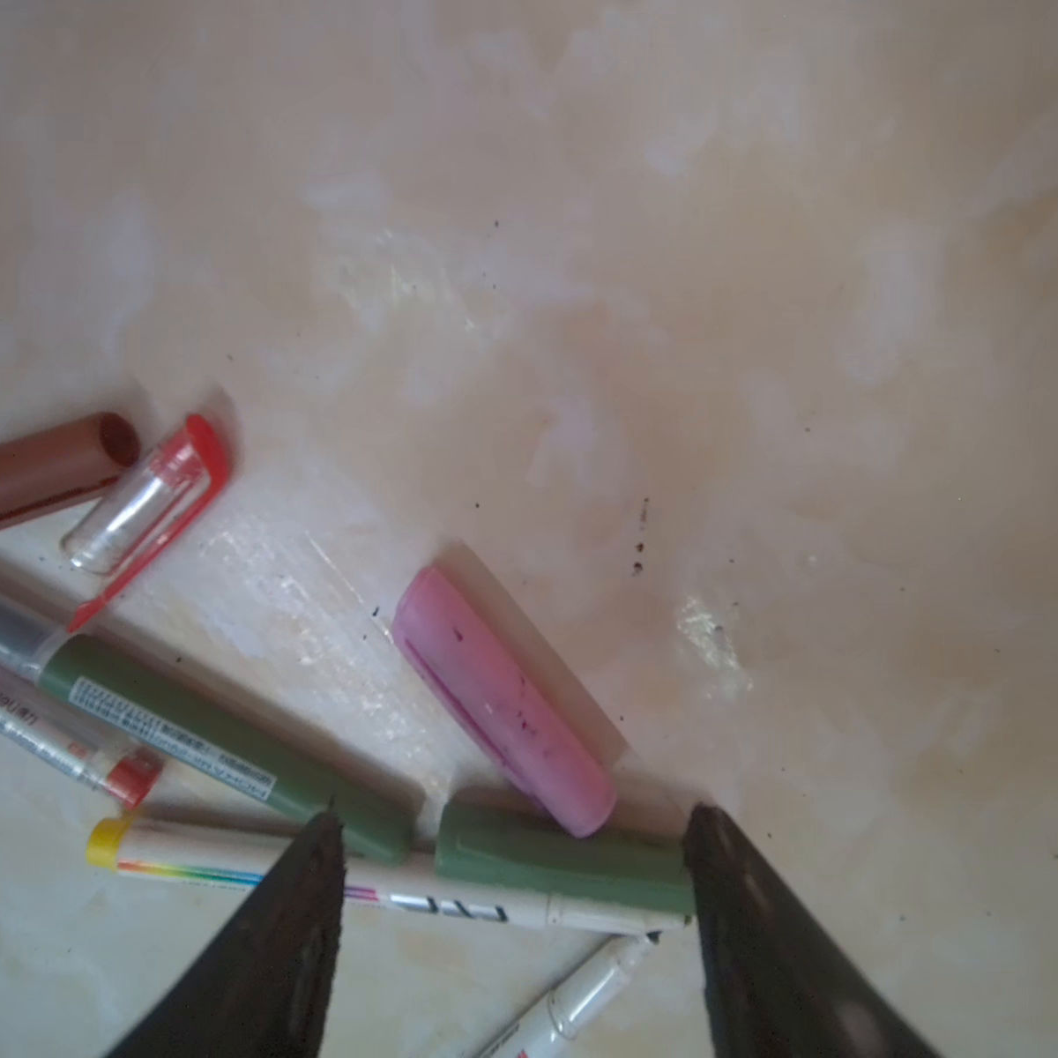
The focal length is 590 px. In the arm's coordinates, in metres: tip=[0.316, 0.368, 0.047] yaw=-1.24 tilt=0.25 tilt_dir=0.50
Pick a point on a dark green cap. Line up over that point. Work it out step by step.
Dark green cap: at (557, 858)
Going straight down, the gripper lands at: (513, 753)
Gap right in the picture ≈ 0.009 m
Gap up in the picture ≈ -0.022 m
Picture right, in the arm's axes = (cos(yaw), sin(yaw)) = (cos(-1.24), sin(-1.24)) = (0.325, -0.946)
Picture up, in the arm's axes = (-sin(yaw), cos(yaw)) = (0.946, 0.325)
Move = gap right × picture right + gap up × picture up = 0.009 × (0.325, -0.946) + (-0.022) × (0.946, 0.325) = (-0.018, -0.016) m
New position = tip + move = (0.316, 0.368) + (-0.018, -0.016) = (0.298, 0.352) m
Distance to move = √((-0.018)² + (-0.016)²) = 0.024 m
Lined up before the move (within 0.02 m)? 0.024 ≥ 0.02, so no
